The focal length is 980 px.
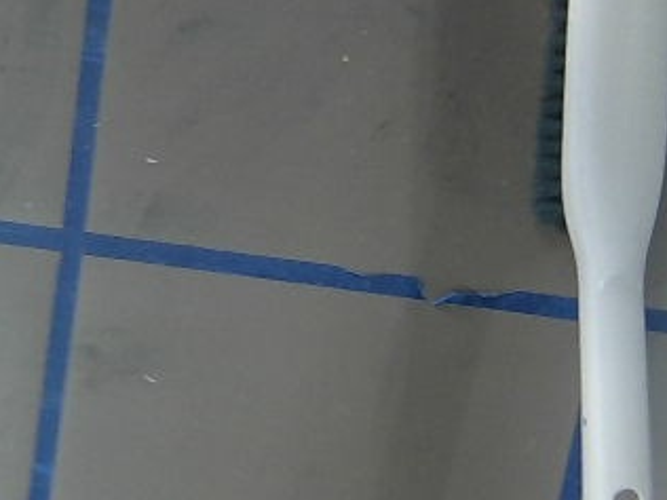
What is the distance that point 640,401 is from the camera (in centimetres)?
38.5

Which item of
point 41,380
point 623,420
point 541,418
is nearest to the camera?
point 623,420

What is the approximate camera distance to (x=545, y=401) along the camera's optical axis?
1.467 ft

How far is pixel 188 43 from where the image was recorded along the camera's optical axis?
0.407m

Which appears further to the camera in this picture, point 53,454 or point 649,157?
point 53,454

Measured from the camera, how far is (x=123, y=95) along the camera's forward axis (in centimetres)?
40.6

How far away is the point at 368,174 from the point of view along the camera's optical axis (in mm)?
424

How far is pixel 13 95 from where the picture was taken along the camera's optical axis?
40.1 centimetres

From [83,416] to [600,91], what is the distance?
0.828 ft

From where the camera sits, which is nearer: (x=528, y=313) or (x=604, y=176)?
(x=604, y=176)

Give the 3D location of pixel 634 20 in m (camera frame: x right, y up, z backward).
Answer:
(0.112, 0.086, -0.386)

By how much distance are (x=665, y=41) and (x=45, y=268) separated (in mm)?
264

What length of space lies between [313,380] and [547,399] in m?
0.106

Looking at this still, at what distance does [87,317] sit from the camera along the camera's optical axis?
0.416 m

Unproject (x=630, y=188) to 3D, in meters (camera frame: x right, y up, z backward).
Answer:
(0.114, 0.023, -0.395)

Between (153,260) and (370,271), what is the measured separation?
94mm

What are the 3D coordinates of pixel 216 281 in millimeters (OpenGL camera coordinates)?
(-51, -14, -421)

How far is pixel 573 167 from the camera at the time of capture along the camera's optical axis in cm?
40.0

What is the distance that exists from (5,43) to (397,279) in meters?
0.193

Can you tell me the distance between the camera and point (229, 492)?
0.434 meters

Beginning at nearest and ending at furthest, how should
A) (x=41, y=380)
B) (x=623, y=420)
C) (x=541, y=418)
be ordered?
(x=623, y=420)
(x=41, y=380)
(x=541, y=418)
